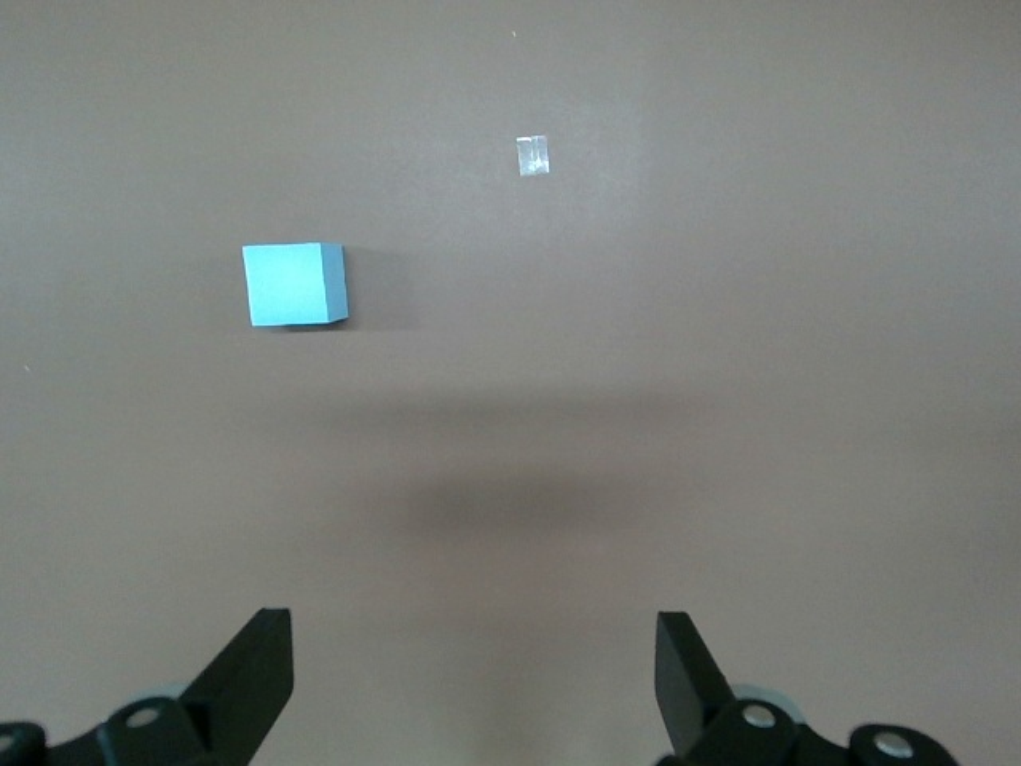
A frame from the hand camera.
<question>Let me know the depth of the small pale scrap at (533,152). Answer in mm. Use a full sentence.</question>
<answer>From where the picture was taken, the small pale scrap at (533,152) is about 497 mm away.</answer>
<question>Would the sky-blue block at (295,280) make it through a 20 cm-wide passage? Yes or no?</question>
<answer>Yes</answer>
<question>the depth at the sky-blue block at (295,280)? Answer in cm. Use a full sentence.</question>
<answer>The camera sees the sky-blue block at (295,280) at a depth of 47.3 cm.</answer>
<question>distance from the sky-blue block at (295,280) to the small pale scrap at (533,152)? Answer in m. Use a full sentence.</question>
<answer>The vector from the sky-blue block at (295,280) to the small pale scrap at (533,152) has a length of 0.213 m.</answer>
